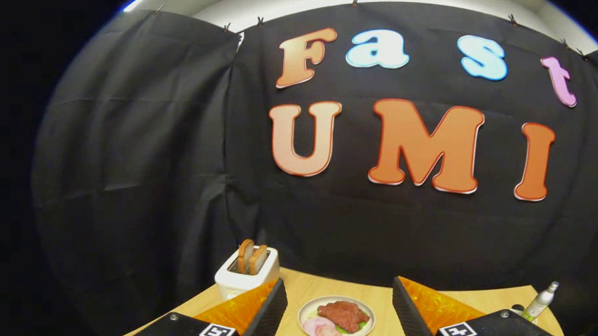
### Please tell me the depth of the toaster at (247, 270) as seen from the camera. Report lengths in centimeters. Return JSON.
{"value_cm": 46.9}

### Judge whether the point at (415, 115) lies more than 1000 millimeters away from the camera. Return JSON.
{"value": false}

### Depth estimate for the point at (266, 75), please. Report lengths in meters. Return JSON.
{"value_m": 0.864}

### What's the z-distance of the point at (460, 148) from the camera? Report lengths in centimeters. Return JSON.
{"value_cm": 51.7}

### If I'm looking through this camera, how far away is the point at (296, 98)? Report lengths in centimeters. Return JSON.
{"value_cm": 79.8}

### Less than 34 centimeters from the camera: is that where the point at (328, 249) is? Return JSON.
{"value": false}

